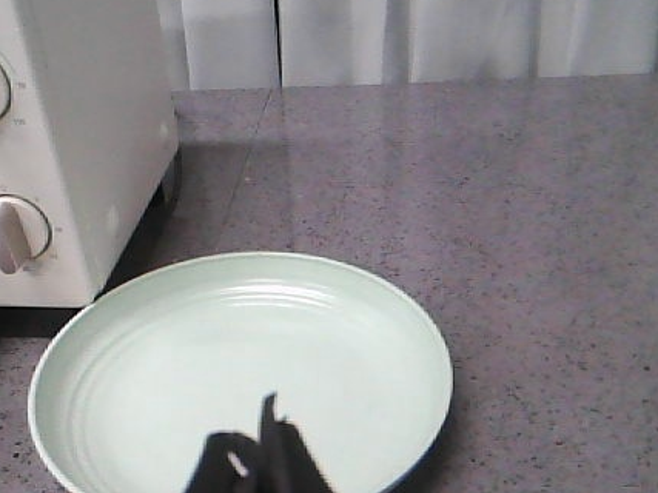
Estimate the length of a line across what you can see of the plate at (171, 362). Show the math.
Physical span ≈ 19.2 cm
Opposite edges: (28, 412), (450, 363)
Span in pixels = √((450 − 28)² + (412 − 363)²) = 425 px
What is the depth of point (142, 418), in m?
0.367
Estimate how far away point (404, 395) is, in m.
0.357
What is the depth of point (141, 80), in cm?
47.5
